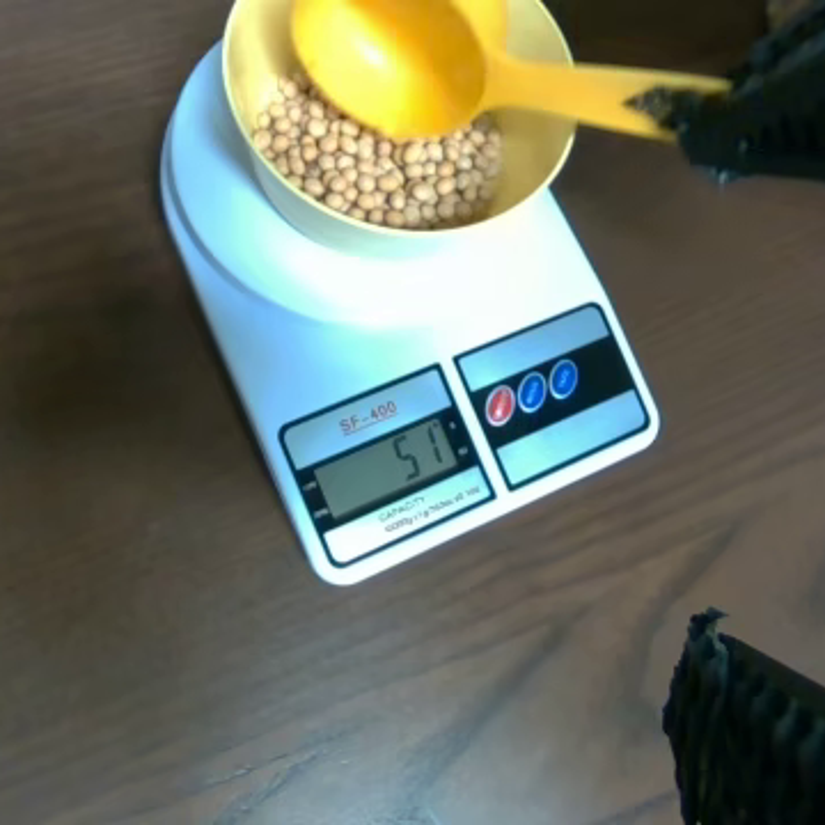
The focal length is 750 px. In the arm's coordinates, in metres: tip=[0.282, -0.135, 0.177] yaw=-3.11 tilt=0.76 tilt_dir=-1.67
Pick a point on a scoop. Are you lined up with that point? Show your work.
Scoop: at (402, 58)
Going straight down, the gripper lands at: (261, 653)
Offset right in the picture ≈ 0.033 m
Offset up in the picture ≈ 0.180 m
Picture right, in the arm's axes = (cos(yaw), sin(yaw)) = (cos(-3.11), sin(-3.11)) = (-1.000, -0.032)
Picture up, in the arm's axes = (-sin(yaw), cos(yaw)) = (0.032, -1.000)
Move = offset right * picture right + offset up * picture up = 0.033 * (-1.000, -0.032) + 0.180 * (0.032, -1.000) = (-0.027, -0.181) m
New position = tip + move = (0.282, -0.135) + (-0.027, -0.181) = (0.255, -0.316) m
Distance to move = sqrt((-0.027)^2 + (-0.181)^2) = 0.183 m
Lined up (within 0.02 m)? 0.183 >= 0.02, so no
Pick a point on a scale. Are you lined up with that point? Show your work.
Scale: at (438, 376)
Going straight down, the gripper lands at: (261, 653)
Offset right in the picture ≈ 0.061 m
Offset up in the picture ≈ 0.100 m
Picture right, in the arm's axes = (cos(yaw), sin(yaw)) = (cos(-3.11), sin(-3.11)) = (-1.000, -0.032)
Picture up, in the arm's axes = (-sin(yaw), cos(yaw)) = (0.032, -1.000)
Move = offset right * picture right + offset up * picture up = 0.061 * (-1.000, -0.032) + 0.100 * (0.032, -1.000) = (-0.058, -0.102) m
New position = tip + move = (0.282, -0.135) + (-0.058, -0.102) = (0.224, -0.237) m
Distance to move = sqrt((-0.058)^2 + (-0.102)^2) = 0.117 m
Lined up (within 0.02 m)? 0.117 >= 0.02, so no
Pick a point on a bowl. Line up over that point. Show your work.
Bowl: at (260, 58)
Going straight down, the gripper lands at: (261, 653)
Offset right in the picture ≈ -0.012 m
Offset up in the picture ≈ 0.196 m
Picture right, in the arm's axes = (cos(yaw), sin(yaw)) = (cos(-3.11), sin(-3.11)) = (-1.000, -0.032)
Picture up, in the arm's axes = (-sin(yaw), cos(yaw)) = (0.032, -1.000)
Move = offset right * picture right + offset up * picture up = -0.012 * (-1.000, -0.032) + 0.196 * (0.032, -1.000) = (0.018, -0.196) m
New position = tip + move = (0.282, -0.135) + (0.018, -0.196) = (0.300, -0.331) m
Distance to move = sqrt(0.018^2 + (-0.196)^2) = 0.197 m
Lined up to begin with (within 0.02 m)? 0.197 >= 0.02, so no
